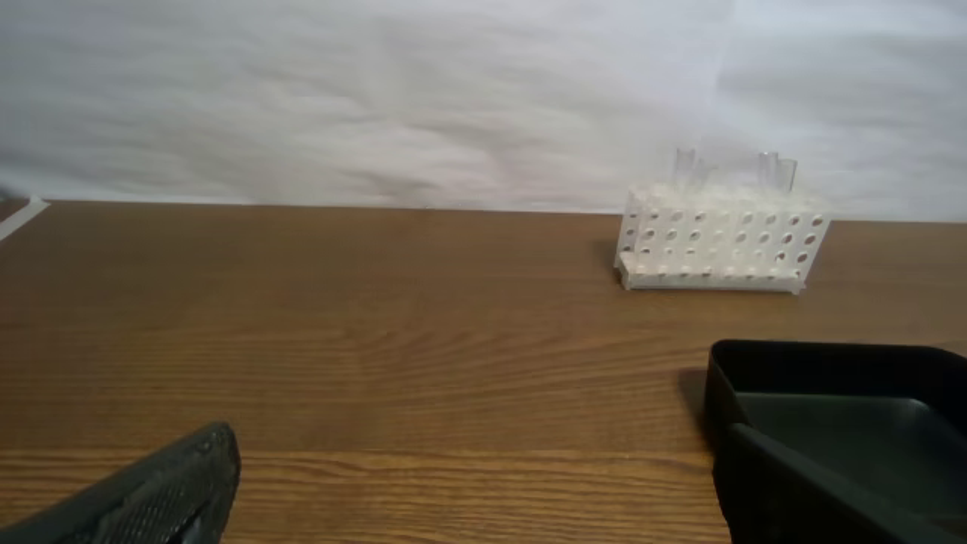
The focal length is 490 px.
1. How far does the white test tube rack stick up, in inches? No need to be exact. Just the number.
4
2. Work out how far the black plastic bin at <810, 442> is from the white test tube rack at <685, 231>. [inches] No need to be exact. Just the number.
8
